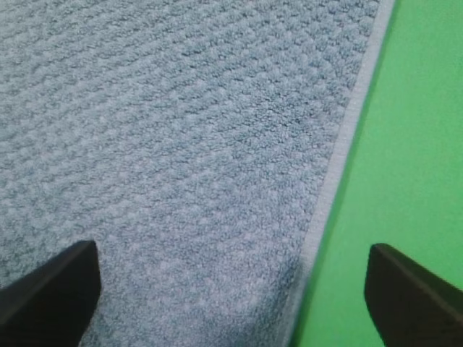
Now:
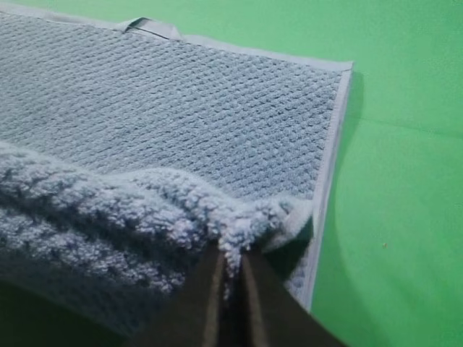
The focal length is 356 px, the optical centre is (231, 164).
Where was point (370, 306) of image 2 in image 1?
out of view
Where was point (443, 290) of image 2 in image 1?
out of view
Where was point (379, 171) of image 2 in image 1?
out of view
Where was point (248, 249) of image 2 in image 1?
on the gripper
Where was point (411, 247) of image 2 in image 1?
out of view
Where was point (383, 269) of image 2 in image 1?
out of view
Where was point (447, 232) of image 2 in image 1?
out of view
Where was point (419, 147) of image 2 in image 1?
out of view
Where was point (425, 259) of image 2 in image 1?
out of view
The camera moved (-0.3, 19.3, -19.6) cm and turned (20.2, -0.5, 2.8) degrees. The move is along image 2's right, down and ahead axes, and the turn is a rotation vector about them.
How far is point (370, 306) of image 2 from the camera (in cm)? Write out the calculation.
Same point in image 1: out of view, so can't triangulate
Depth ~ 25.3 cm
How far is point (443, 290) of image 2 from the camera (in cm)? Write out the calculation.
Same point in image 1: out of view, so can't triangulate
Depth ~ 25.4 cm
